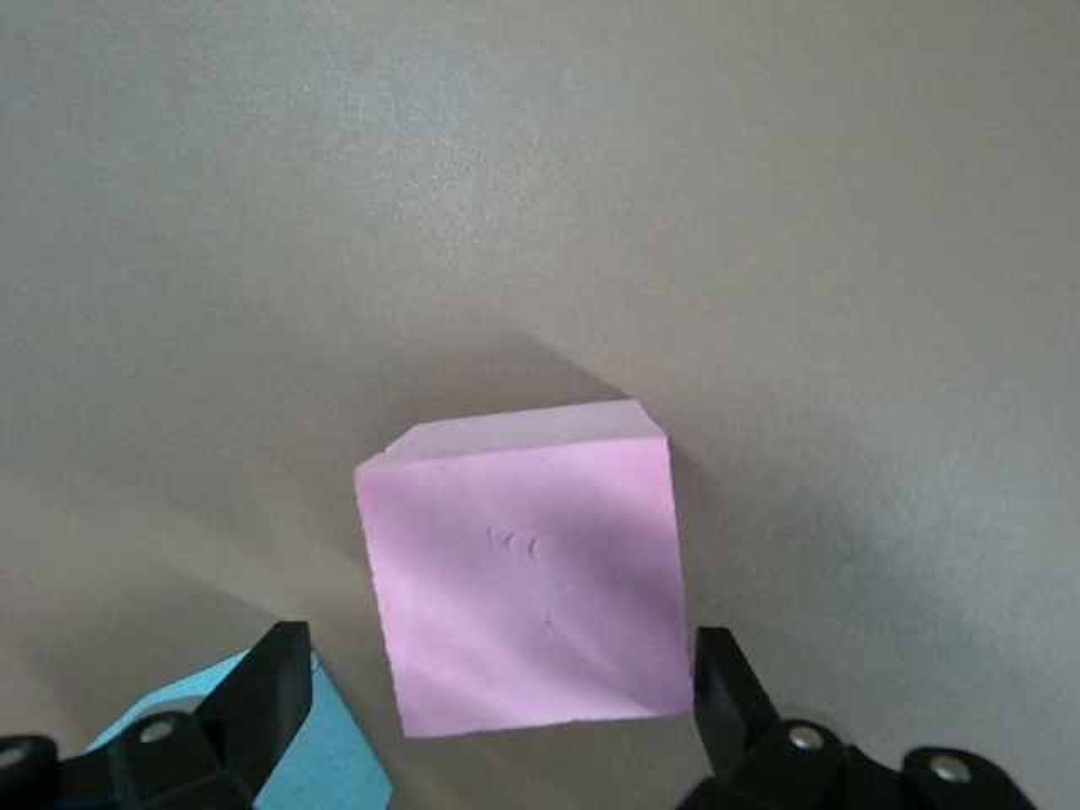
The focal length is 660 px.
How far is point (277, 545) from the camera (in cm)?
19.7
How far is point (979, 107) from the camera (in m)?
0.169
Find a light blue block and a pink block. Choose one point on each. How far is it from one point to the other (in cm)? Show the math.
Light blue block: at (328, 768), depth ≈ 18.8 cm
Pink block: at (523, 535), depth ≈ 13.3 cm
Offset across the image ≈ 9.8 cm
Depth offset = 18.8 - 13.3 = 5.5 cm
Straight-line distance = sqrt(offset across the image^2 + depth offset^2) = sqrt(9.8^2 + 5.5^2) = 11.2 cm
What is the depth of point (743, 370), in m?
0.183
